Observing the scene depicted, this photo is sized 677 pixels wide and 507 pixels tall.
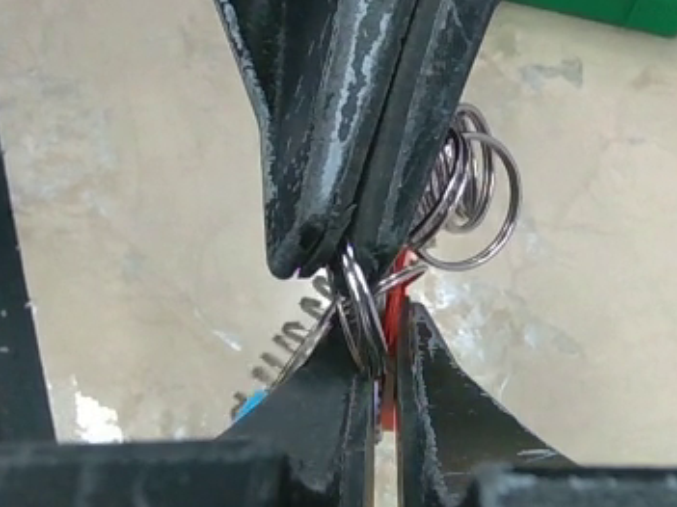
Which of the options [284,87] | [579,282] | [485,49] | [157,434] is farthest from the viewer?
[485,49]

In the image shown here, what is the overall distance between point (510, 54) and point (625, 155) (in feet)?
0.433

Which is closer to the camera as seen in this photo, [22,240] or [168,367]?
[168,367]

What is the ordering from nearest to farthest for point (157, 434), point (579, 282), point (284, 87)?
point (284, 87) < point (157, 434) < point (579, 282)

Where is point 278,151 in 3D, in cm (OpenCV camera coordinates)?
(-0.8, -1.4, 10.5)

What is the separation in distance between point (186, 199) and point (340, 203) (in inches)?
19.44

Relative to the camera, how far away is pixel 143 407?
498 mm

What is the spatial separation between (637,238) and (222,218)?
30.6 cm

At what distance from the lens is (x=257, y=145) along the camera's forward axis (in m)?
0.593

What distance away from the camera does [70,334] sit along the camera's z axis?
0.523 m

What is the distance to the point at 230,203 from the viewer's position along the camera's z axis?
0.568 meters

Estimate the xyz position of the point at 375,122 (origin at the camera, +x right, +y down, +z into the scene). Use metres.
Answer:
(0.005, -0.016, 0.092)

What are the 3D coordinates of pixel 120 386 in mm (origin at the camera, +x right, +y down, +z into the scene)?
(-140, 86, 505)

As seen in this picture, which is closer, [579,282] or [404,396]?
[404,396]

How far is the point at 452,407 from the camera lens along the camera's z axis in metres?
0.091

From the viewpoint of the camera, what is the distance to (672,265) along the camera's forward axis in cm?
53.6

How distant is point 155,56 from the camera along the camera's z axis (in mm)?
637

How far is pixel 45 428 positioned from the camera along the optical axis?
0.494 meters

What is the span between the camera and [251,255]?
1.797 feet

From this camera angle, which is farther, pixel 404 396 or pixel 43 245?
pixel 43 245

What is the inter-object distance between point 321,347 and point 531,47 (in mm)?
581

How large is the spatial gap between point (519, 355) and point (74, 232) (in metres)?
0.327
